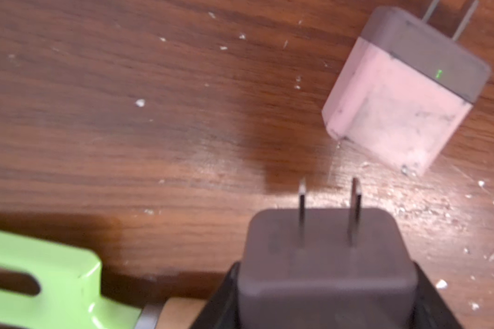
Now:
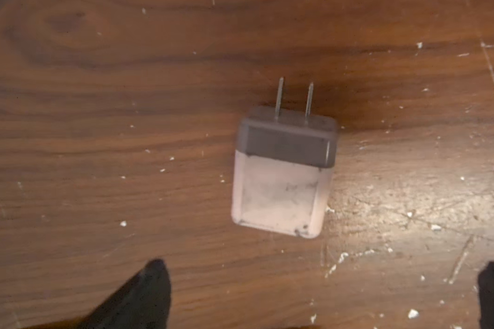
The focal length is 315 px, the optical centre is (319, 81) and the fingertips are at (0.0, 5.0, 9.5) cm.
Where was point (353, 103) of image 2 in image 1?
[478, 46]
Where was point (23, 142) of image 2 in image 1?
out of view
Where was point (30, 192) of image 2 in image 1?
out of view
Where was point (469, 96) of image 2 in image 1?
out of view
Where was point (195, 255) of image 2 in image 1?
[227, 168]
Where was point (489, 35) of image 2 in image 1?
out of view
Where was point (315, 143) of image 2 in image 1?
[474, 70]
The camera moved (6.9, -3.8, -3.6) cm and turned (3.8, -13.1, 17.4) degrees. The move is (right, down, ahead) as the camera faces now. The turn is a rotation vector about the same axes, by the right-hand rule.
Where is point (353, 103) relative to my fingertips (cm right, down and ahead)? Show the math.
Match in image 1: (478, 46)
Lens distortion: small
With the camera's turn undone = (478, 46) rotated by (-3.8, 13.1, -17.4) degrees = (560, -1)
Parallax in x = 560 − 353 = 207 px
Pixels from centre = 560 − 319 = 241 px
Depth = (focal length × move right − pixels from centre × move ahead) ÷ parallax = (315 × 6.9 − 241 × (-3.6)) ÷ 207 = (2173.5 − (-867.6)) ÷ 207 = 3041.1 ÷ 207 = 14.7 cm
Right of the camera = (x − centre x) × depth ÷ focal length = (353 − 319) × 14.7 ÷ 315 = 1.6 cm
Down from the camera = (y − centre y) × depth ÷ focal length = (103 − 81) × 14.7 ÷ 315 = 1.0 cm
From the fingertips = (right, down, depth) − fingertips = (1.6, 1.0, 14.7) − (0.0, 5.0, 9.5) = (1.6, -4.0, 5.2) cm
Is that point where the fingertips would close? no
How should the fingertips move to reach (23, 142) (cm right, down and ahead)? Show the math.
Match in image 1: out of view, so can't triangulate
Depth ≈ 15.8 cm
Right of the camera ≈ -14.9 cm
Down from the camera ≈ 2.8 cm
From the fingertips = (right, down, depth) − fingertips = (-14.9, 2.8, 15.8) − (0.0, 5.0, 9.5) = (-14.9, -2.2, 6.3) cm
Is that point where the fingertips would close? no
